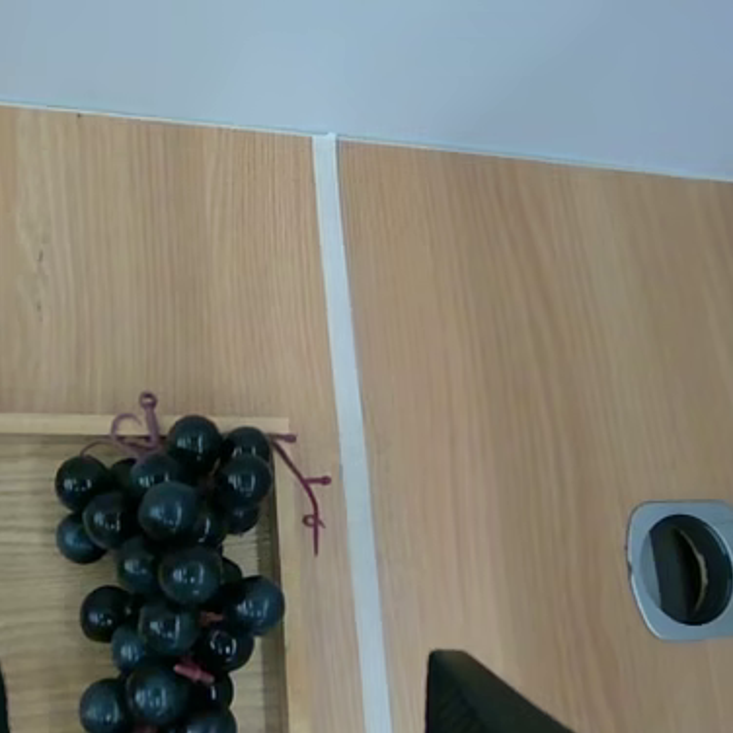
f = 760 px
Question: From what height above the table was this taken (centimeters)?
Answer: 32 cm

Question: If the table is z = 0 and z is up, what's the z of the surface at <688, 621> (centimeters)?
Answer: 0 cm

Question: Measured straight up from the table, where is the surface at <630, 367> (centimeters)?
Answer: 0 cm

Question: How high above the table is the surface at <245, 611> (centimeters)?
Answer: 6 cm

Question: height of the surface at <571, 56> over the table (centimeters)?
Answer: 7 cm

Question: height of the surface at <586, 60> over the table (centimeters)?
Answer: 7 cm

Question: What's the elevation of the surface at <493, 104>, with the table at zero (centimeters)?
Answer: 3 cm

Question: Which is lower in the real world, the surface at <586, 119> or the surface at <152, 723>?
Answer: the surface at <586, 119>

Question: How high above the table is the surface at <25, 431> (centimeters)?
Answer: 2 cm

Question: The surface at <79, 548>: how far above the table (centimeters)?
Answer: 3 cm

